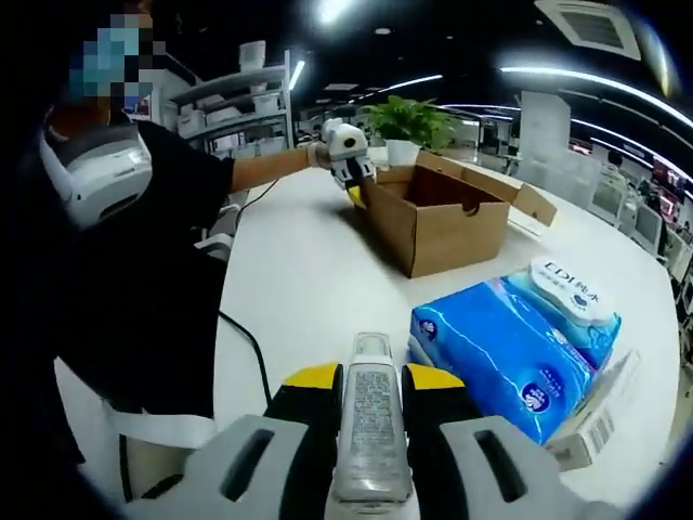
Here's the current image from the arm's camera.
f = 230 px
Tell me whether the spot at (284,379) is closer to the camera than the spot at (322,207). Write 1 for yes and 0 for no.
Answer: 1
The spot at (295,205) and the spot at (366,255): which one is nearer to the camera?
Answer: The spot at (366,255)
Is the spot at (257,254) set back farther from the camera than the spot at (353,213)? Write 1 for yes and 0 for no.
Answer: 0
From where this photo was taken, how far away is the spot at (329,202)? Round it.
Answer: 0.46 m
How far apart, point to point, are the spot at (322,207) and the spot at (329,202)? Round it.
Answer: 0.03 m
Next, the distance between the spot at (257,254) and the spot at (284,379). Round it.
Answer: 0.19 m
